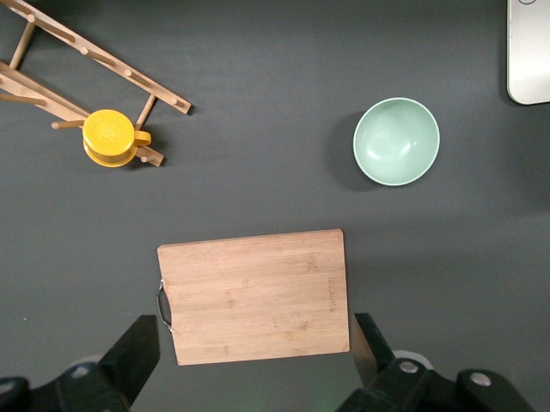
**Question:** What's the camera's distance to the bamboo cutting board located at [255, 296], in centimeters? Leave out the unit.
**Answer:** 60.9

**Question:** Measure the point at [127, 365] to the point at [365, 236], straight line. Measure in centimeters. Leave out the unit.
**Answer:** 52.6

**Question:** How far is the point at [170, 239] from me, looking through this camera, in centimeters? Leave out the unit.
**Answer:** 60.3

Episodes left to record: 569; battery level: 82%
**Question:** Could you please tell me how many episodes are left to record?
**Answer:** 569 episodes

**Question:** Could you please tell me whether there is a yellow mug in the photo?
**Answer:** Yes, there is a yellow mug in the photo.

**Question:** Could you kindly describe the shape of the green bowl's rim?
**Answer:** The rim of the green bowl is round.

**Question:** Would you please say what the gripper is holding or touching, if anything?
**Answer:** Nothing at all.

